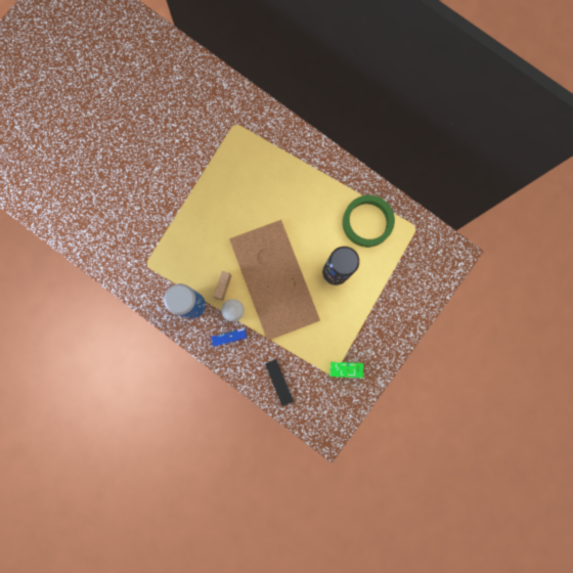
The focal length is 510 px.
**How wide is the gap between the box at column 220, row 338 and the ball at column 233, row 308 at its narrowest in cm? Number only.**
1.7

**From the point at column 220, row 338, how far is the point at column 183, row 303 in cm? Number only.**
14.2

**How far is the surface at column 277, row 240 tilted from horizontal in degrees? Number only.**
0

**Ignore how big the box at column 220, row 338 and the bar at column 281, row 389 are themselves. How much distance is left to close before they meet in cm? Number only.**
6.0

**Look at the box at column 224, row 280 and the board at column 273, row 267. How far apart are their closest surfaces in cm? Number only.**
2.0

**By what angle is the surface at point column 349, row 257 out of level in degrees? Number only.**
1

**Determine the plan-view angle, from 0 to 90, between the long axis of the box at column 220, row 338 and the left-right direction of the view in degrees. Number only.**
15

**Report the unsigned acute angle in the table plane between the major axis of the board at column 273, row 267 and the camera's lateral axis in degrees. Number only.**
69

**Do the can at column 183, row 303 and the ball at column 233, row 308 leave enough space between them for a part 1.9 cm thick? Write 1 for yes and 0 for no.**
1

